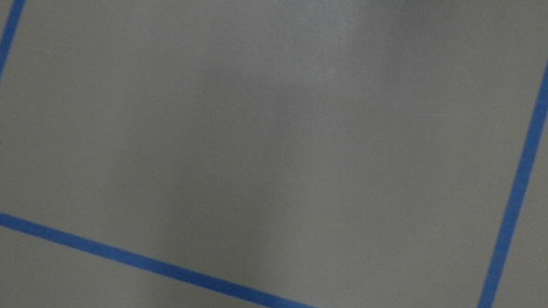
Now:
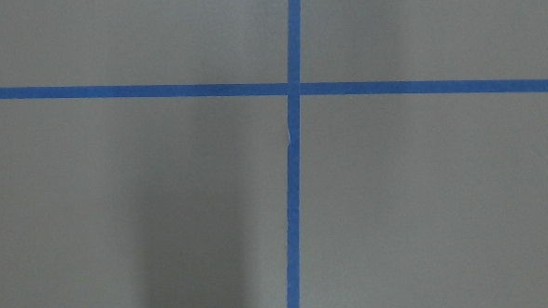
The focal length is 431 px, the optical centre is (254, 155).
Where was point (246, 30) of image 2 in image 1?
[437, 280]
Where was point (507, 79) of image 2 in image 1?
out of view
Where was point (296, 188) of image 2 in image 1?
out of view
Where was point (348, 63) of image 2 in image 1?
out of view
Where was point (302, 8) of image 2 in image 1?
[504, 276]
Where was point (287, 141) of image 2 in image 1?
out of view
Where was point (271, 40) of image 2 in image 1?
[461, 300]
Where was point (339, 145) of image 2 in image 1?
out of view
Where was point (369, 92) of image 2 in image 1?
out of view
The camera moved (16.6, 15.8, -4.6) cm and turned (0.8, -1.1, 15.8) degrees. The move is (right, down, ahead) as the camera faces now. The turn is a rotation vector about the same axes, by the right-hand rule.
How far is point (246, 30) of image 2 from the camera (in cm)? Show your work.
Match in image 1: (437, 280)
Lens distortion: small
With the camera's turn undone = (437, 280) rotated by (-0.8, 1.1, -15.8) degrees = (476, 231)
Parallax in x = 476 - 246 = 230 px
Pixels from centre = 476 - 254 = 222 px
Depth = (focal length × move right - pixels from centre × move ahead) / parallax = (431 × 16.6 - 222 × (-4.6)) / 230 = (7154.6 - (-1021.2)) / 230 = 8175.8 / 230 = 35.5 cm
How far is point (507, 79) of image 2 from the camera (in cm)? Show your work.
Match in image 1: out of view, so can't triangulate
Depth by eye ≈ 33.7 cm
